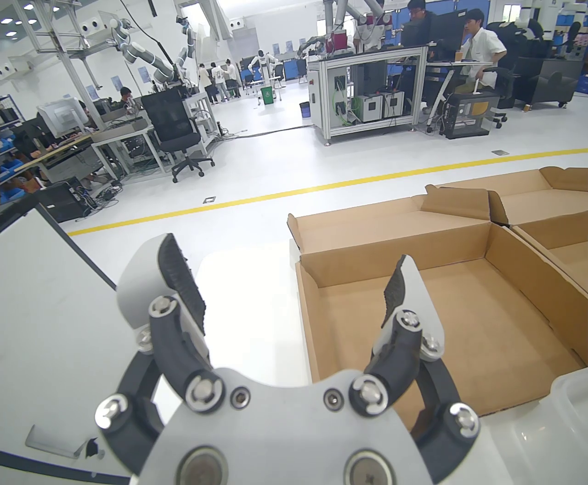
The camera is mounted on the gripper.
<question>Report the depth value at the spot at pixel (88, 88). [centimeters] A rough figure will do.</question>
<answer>About 342 cm.</answer>
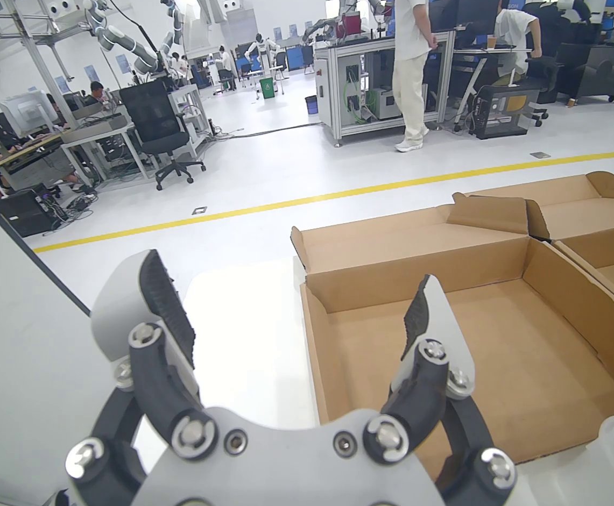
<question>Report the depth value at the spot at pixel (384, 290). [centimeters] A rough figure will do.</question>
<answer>About 37 cm.</answer>
